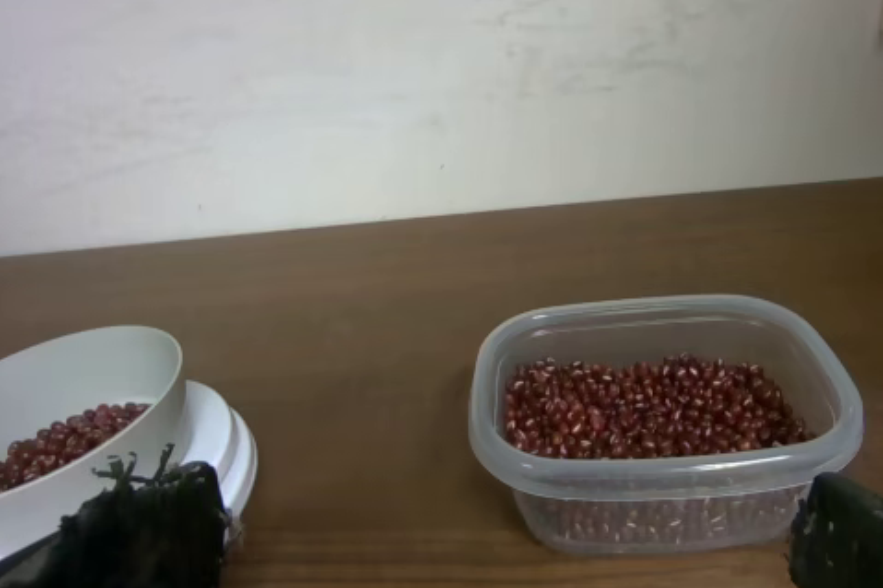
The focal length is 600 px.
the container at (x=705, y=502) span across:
15 centimetres
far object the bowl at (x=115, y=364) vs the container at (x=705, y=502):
The bowl
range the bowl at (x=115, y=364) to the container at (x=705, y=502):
31 centimetres
